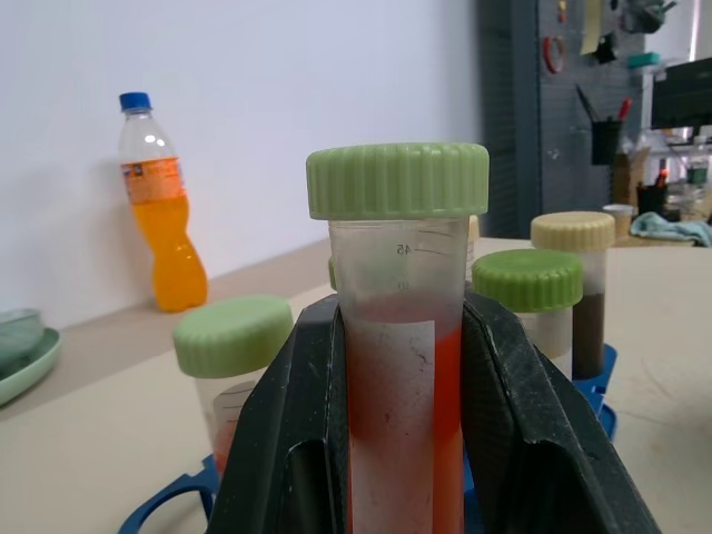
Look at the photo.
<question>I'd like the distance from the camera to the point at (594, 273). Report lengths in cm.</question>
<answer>Around 19.2 cm.</answer>
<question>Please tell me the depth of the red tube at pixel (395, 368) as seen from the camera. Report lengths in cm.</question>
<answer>Around 7.8 cm.</answer>
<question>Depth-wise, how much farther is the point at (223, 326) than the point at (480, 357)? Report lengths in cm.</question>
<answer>Around 5.1 cm.</answer>
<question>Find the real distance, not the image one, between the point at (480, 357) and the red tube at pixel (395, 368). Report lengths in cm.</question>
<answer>Around 1.5 cm.</answer>
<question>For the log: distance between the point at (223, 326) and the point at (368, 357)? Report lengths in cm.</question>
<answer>Around 6.0 cm.</answer>
